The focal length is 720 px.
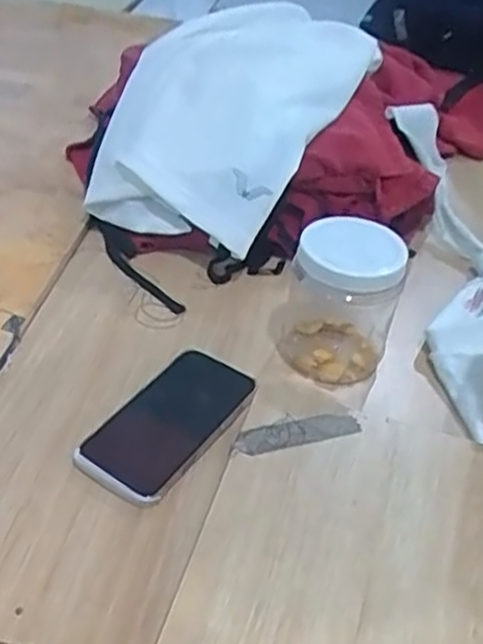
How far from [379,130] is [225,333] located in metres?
0.30

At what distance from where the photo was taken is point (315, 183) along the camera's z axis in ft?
2.58

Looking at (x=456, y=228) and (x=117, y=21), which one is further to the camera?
(x=117, y=21)

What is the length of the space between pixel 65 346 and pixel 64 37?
2.708 ft

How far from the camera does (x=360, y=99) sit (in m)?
0.86

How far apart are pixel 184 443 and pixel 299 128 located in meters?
0.35

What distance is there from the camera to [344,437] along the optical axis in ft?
1.82

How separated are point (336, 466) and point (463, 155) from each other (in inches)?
25.85

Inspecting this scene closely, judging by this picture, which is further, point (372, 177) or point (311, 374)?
point (372, 177)

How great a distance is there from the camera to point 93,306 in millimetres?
708

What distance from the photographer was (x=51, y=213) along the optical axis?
798 millimetres

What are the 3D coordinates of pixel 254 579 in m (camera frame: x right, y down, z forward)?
(0.008, 0.162, 0.451)

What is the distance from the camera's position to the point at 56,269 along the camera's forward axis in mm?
742

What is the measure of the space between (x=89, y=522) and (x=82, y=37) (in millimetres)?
1000

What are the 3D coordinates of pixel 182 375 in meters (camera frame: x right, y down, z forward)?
(-0.051, 0.047, 0.632)

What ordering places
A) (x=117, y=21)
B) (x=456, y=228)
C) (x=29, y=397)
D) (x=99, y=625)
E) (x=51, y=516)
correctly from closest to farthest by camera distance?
(x=99, y=625) → (x=51, y=516) → (x=29, y=397) → (x=456, y=228) → (x=117, y=21)

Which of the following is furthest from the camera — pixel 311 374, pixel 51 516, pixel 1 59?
pixel 1 59

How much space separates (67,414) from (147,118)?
1.143 feet

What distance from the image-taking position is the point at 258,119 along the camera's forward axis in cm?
73.5

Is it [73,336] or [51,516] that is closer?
[51,516]

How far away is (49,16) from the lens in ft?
4.33

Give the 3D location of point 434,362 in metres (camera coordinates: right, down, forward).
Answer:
(0.181, 0.038, 0.685)

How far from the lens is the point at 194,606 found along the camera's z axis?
43.1cm
